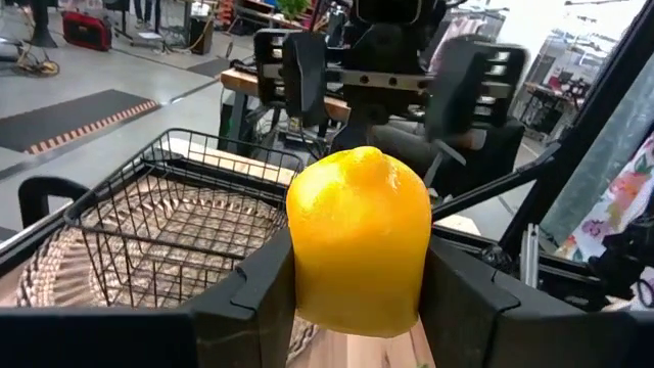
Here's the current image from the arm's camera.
- direct distance the point at 320,351–the point at 639,103 (m): 2.86
- direct distance the point at 460,295–the point at 260,118 (m): 2.12
- direct distance the point at 45,85–the point at 20,284 (m): 3.36
- additional distance the point at 20,284 beyond the point at 460,295 (m): 0.29
- nearer item, the point at 320,351 vs the point at 45,85: point at 320,351
- the point at 260,118 observed depth (m): 2.09
- distance from camera to the point at 639,103 (m): 2.19
